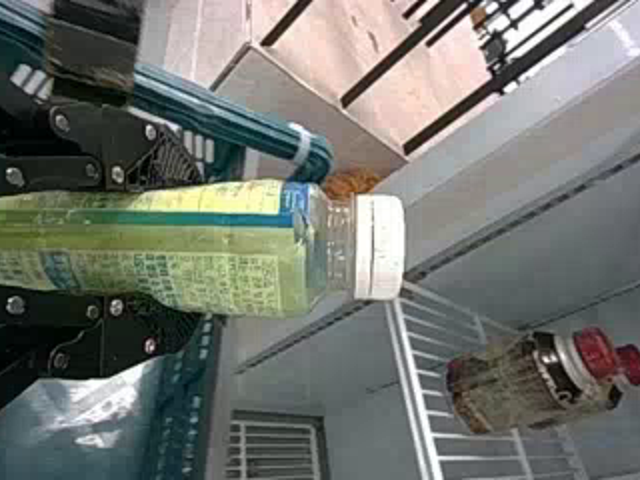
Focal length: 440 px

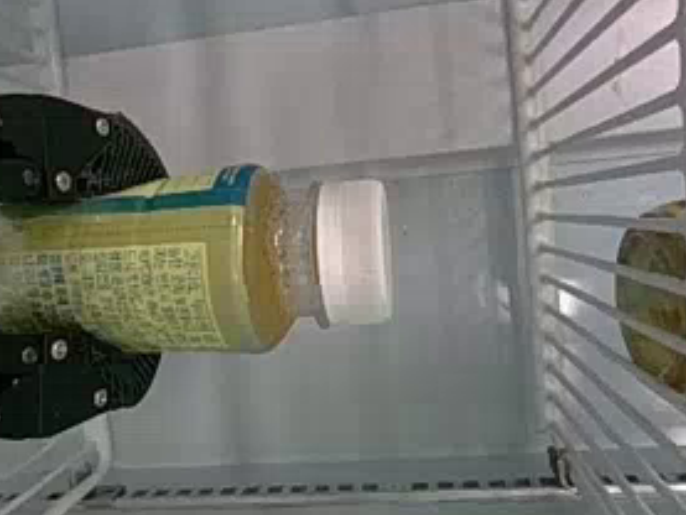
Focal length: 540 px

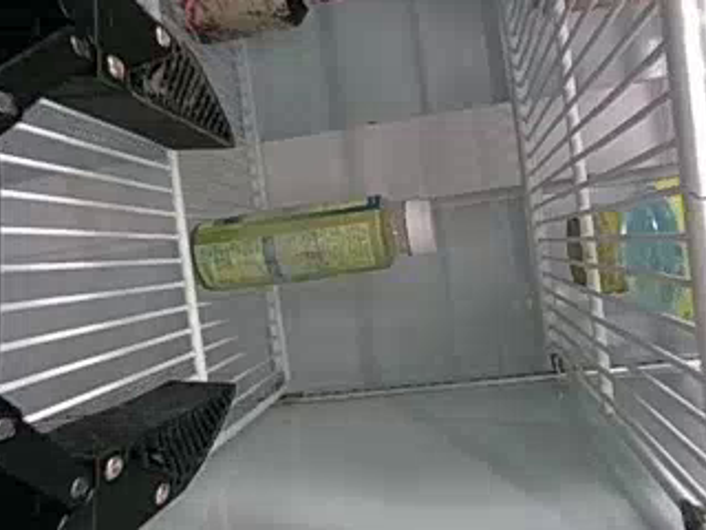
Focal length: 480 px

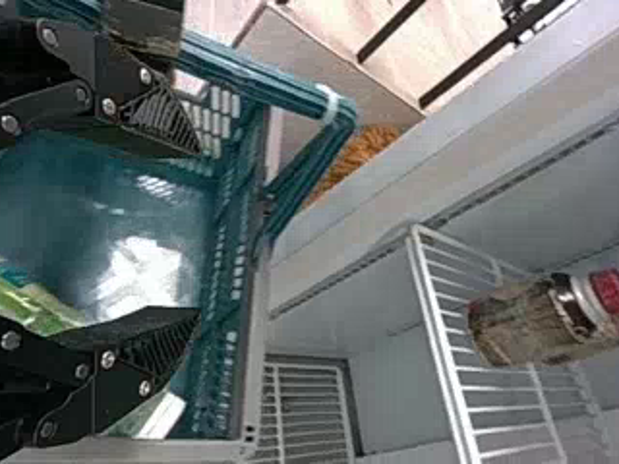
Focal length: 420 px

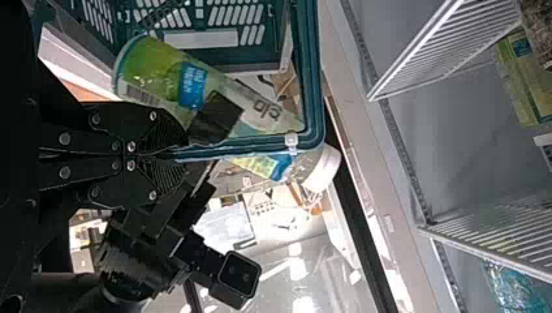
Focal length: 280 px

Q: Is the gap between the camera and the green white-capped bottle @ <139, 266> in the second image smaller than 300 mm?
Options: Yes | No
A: Yes
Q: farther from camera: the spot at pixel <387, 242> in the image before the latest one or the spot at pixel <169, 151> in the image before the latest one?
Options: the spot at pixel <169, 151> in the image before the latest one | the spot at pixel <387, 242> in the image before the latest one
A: the spot at pixel <387, 242> in the image before the latest one
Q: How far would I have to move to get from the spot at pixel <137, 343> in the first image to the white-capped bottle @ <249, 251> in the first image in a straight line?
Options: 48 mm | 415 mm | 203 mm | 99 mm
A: 48 mm
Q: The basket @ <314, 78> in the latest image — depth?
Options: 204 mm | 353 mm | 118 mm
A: 204 mm
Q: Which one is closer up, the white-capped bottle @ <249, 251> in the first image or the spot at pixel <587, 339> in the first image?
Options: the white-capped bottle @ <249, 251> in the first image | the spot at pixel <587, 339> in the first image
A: the white-capped bottle @ <249, 251> in the first image
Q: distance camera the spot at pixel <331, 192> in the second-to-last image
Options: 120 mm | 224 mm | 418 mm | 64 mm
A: 418 mm
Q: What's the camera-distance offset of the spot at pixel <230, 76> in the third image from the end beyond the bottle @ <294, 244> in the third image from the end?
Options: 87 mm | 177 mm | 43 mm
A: 177 mm
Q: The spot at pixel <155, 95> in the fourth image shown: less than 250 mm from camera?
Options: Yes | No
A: Yes
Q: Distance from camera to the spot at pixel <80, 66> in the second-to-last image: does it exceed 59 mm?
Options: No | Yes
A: Yes
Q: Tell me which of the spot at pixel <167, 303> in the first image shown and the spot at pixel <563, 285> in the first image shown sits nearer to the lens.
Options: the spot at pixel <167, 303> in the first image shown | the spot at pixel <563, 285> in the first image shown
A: the spot at pixel <167, 303> in the first image shown
